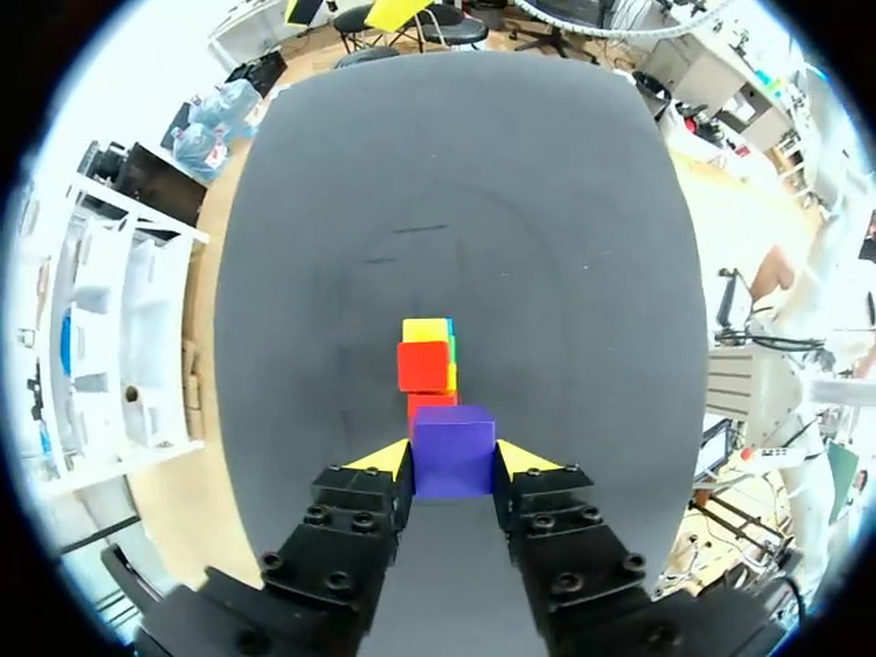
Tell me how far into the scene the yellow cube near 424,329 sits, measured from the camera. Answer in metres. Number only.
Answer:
0.204
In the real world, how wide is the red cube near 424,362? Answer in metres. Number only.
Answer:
0.029
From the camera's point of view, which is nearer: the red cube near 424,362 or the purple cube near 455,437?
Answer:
purple cube
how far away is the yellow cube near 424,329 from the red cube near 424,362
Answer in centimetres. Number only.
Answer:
3.8
